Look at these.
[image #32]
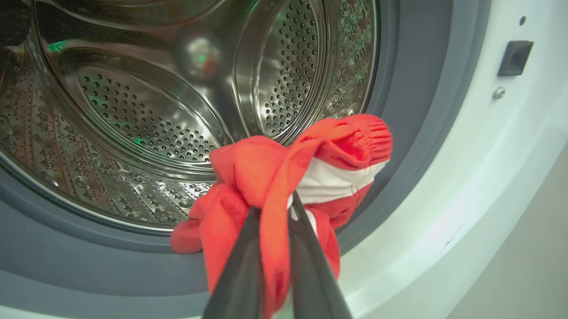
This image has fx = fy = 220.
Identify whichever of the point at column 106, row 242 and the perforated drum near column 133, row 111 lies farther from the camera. the perforated drum near column 133, row 111
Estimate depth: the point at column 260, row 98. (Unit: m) approximately 0.445 meters
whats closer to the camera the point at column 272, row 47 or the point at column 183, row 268 the point at column 183, row 268
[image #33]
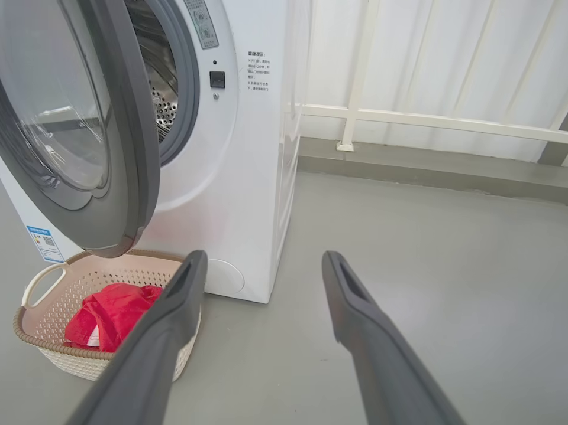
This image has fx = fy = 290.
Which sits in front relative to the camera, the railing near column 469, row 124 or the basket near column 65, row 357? the basket
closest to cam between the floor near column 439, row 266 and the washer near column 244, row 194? the washer
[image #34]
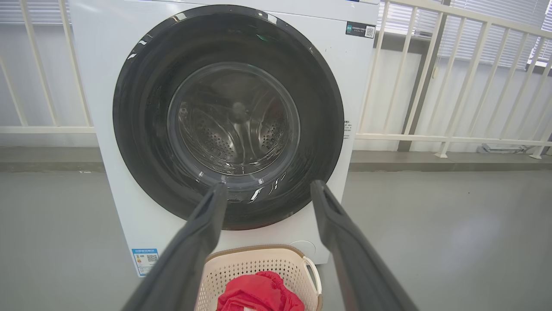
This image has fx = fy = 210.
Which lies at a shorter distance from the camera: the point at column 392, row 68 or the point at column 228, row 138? the point at column 228, row 138
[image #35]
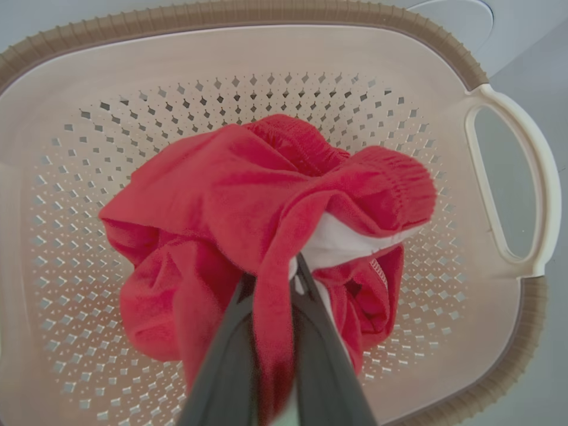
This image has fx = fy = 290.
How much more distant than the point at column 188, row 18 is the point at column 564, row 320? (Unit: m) approximately 0.196 meters
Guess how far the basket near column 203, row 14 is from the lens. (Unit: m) approximately 0.184 meters
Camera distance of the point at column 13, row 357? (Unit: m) approximately 0.170 meters
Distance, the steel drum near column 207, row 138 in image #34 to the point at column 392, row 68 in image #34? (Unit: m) approximately 1.570 meters
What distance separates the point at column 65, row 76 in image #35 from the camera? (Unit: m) approximately 0.196 meters
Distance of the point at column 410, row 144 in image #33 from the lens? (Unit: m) approximately 1.509 meters
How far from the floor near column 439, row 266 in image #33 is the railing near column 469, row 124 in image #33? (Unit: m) approximately 0.741 meters
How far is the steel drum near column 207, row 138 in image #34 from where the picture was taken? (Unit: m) approximately 0.538 meters
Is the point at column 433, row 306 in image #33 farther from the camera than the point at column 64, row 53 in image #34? no
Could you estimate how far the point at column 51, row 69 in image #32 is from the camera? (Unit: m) approximately 0.340 meters
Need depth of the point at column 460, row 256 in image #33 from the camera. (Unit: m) approximately 0.902 meters
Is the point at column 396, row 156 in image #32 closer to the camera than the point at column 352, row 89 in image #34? yes
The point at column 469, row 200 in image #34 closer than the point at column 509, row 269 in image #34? no
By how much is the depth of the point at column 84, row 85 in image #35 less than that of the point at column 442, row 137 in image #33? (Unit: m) 1.269 meters
